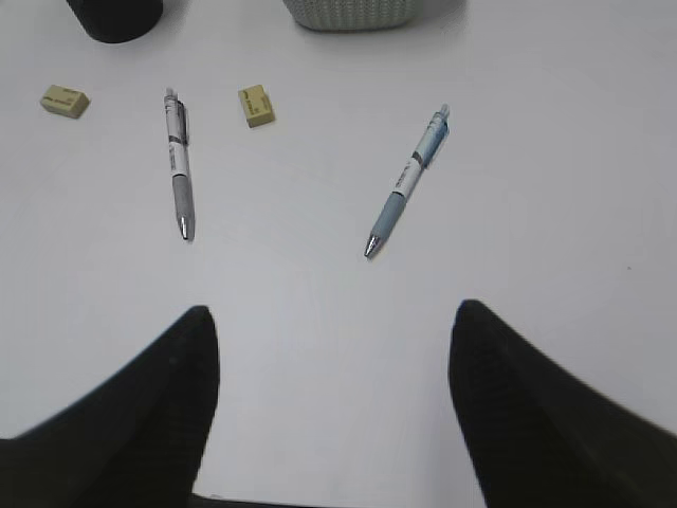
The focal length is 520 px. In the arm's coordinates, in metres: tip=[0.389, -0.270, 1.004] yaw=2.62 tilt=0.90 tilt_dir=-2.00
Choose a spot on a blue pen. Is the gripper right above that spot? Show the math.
Blue pen: at (408, 181)
Where the gripper would land: (368, 439)
Gap right in the picture ~ 0.037 m
Gap up in the picture ~ 0.177 m
Picture right, in the arm's axes = (cos(yaw), sin(yaw)) = (cos(2.62), sin(2.62)) = (-0.867, 0.498)
Picture up, in the arm's axes = (-sin(yaw), cos(yaw)) = (-0.498, -0.867)
Move = gap right * picture right + gap up * picture up = 0.037 * (-0.867, 0.498) + 0.177 * (-0.498, -0.867) = (-0.120, -0.135) m
Goal = tip + move = (0.389, -0.270) + (-0.120, -0.135) = (0.269, -0.405) m
Length of the move = sqrt((-0.120)**2 + (-0.135)**2) = 0.181 m
Lined up (within 0.02 m)? 0.181 >= 0.02, so no
